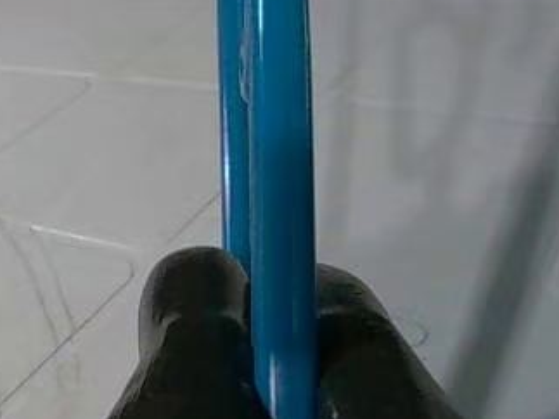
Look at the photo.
- Which has the lower depth value, the spot at pixel [161, 85] or the spot at pixel [490, 139]?
- The spot at pixel [490, 139]
- Tell me the distance between the spot at pixel [556, 66] and the spot at pixel [518, 343]. Write numbers in words.
- Six inches
- Need to know the nearer one: the spot at pixel [556, 66] or the spot at pixel [518, 343].
- The spot at pixel [518, 343]
- Need the camera-distance difference: the spot at pixel [47, 220] minus the spot at pixel [300, 141]. Write numbers in words.
- Seven inches
- What distance is the spot at pixel [83, 118] from the camera at? Write numbers in words.
- Twelve inches
